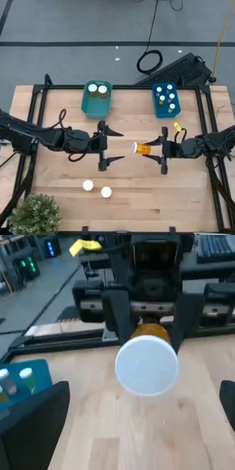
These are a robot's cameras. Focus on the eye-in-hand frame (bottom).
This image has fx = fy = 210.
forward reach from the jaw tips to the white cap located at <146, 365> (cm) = 3.8
